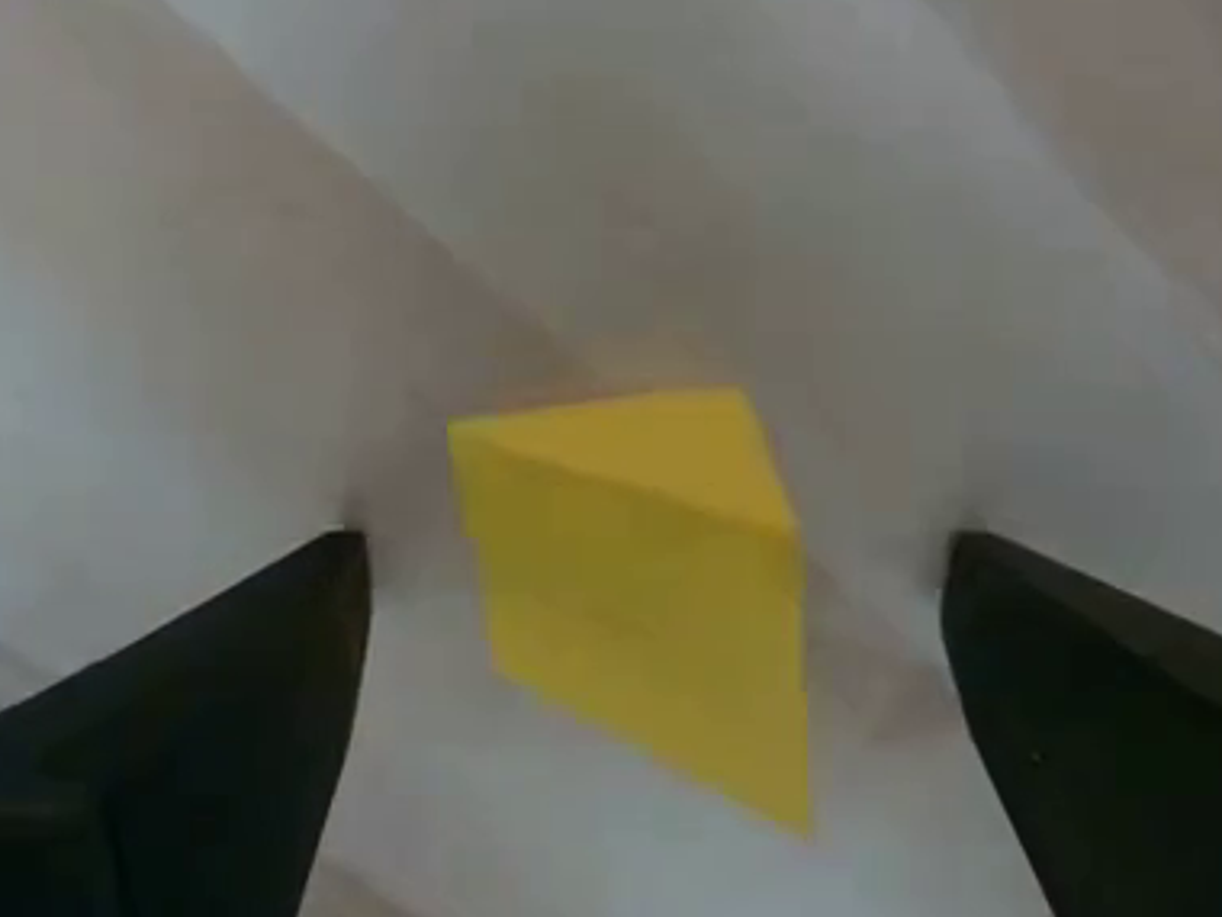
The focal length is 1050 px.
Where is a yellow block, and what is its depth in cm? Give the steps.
Pixel: (644, 583)
Edges: (493, 646), (799, 603)
Size in the image = √((799 − 493)² + (646 − 603)²) = 309 px
Real size ≈ 3.2 cm
Depth = focal length × real size / size in the image = 1050 × 3.2 / 309 = 10.9 cm
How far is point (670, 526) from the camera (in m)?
0.102
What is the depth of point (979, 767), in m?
0.118
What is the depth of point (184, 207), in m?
0.092
